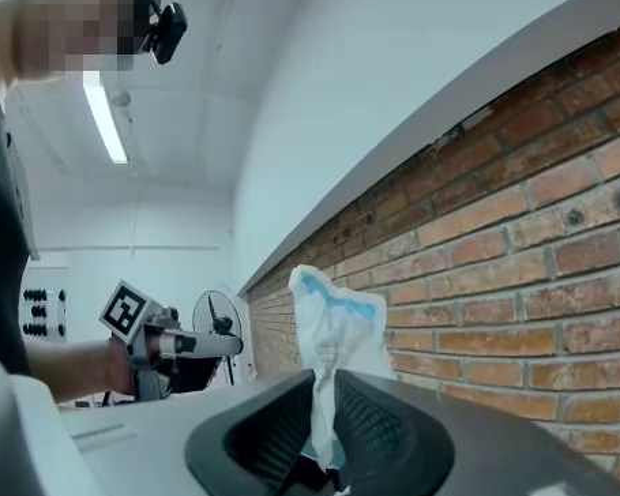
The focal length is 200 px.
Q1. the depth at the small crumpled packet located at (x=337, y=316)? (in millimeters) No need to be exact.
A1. Maybe 111 mm.

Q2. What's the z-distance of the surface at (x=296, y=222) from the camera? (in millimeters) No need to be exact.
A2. Looks like 740 mm.

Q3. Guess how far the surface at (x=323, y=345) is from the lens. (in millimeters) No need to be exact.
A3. Depth: 104 mm.

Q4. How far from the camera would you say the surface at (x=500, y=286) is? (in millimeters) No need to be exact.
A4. Close to 263 mm.

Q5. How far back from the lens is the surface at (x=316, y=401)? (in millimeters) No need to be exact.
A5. 92 mm.

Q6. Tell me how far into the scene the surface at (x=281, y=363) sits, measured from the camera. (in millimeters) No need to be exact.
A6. About 1348 mm from the camera.

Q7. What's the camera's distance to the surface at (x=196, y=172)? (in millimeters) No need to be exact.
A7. Approximately 2820 mm.

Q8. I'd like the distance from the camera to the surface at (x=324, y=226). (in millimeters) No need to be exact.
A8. 840 mm or so.

